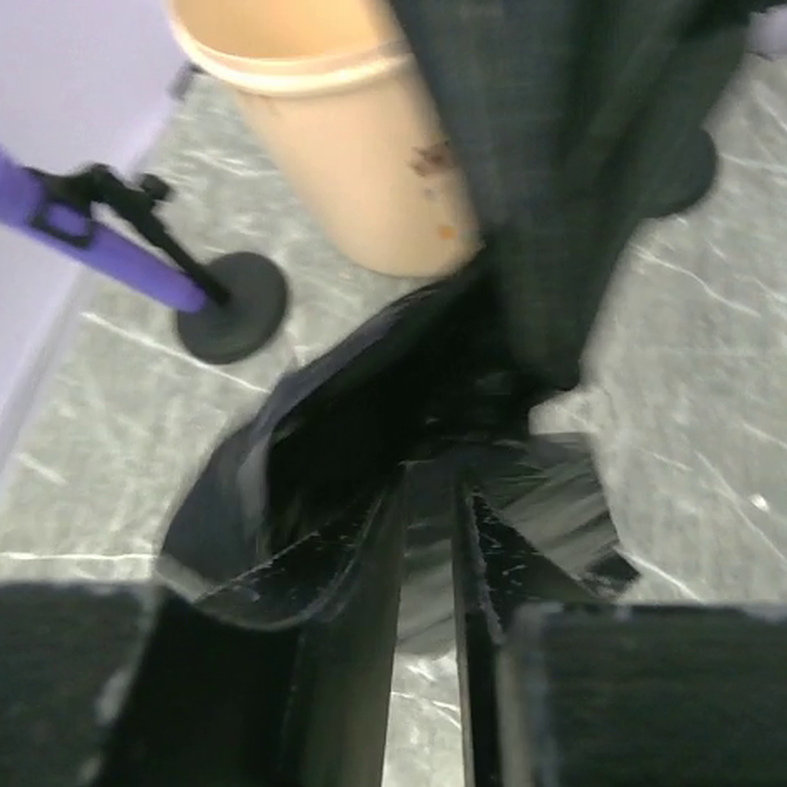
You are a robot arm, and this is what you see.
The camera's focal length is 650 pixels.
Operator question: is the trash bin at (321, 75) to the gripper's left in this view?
Yep.
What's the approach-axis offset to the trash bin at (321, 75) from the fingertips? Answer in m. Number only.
0.286
